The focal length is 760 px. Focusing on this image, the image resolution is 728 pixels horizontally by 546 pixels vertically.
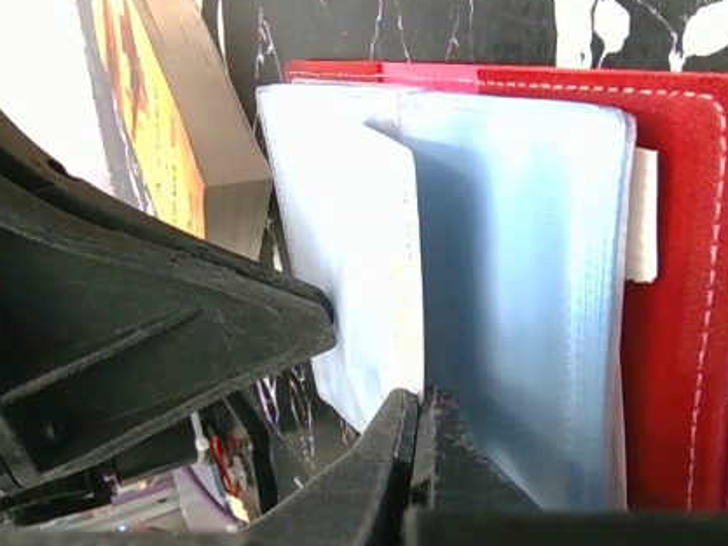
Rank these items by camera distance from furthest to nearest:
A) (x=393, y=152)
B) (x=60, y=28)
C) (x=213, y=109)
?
(x=60, y=28)
(x=213, y=109)
(x=393, y=152)

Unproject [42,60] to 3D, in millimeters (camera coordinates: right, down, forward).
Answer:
(-258, -172, 662)

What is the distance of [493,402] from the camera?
0.448ft

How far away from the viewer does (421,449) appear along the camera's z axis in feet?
0.36

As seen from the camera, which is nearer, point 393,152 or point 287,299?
point 393,152

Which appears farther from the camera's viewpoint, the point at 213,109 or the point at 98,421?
the point at 213,109

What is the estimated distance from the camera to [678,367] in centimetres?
10.3

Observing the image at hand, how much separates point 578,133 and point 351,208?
78mm

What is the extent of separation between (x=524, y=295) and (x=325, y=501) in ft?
0.17

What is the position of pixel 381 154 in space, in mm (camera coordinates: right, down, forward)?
(4, -23, 152)

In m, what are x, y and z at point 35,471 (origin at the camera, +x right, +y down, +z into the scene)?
(-0.075, 0.047, 0.184)

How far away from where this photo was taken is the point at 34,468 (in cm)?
18.3

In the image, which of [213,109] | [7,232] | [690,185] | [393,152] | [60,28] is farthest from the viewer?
[60,28]

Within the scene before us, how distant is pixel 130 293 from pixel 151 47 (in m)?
0.14

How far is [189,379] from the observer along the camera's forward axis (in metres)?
0.20

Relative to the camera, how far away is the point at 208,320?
191 millimetres

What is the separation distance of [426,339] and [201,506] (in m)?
0.53

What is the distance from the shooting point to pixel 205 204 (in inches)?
10.55

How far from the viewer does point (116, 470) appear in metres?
0.42

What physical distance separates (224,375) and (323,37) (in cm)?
9.2

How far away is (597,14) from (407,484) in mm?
74

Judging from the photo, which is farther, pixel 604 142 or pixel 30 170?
pixel 30 170

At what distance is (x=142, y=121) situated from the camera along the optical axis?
14.04 inches
